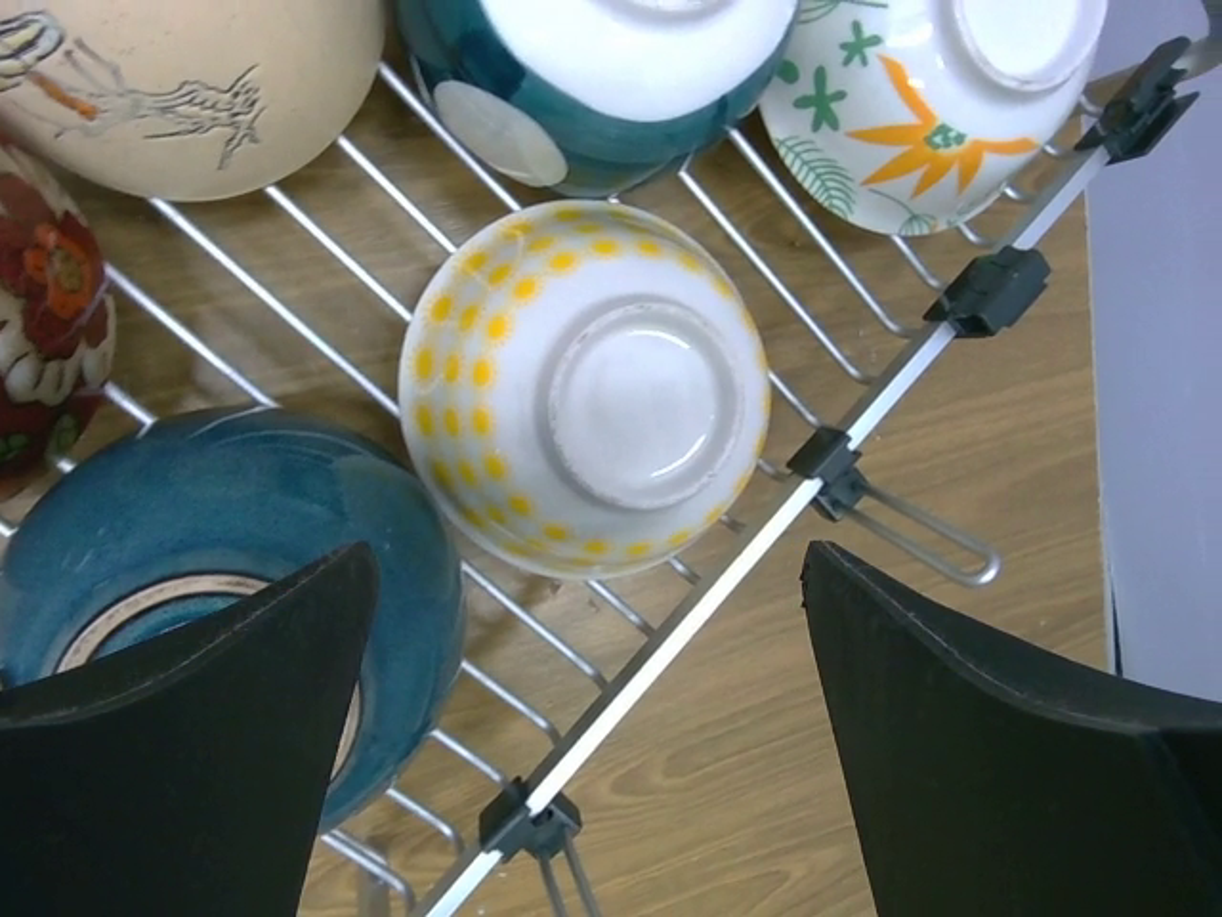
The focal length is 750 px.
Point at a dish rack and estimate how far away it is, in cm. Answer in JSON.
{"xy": [531, 820], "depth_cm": 23.0}
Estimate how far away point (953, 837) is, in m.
0.08
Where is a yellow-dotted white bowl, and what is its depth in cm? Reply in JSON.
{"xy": [583, 371], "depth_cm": 19.0}
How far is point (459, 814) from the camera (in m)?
0.30
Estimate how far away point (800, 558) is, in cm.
32.8
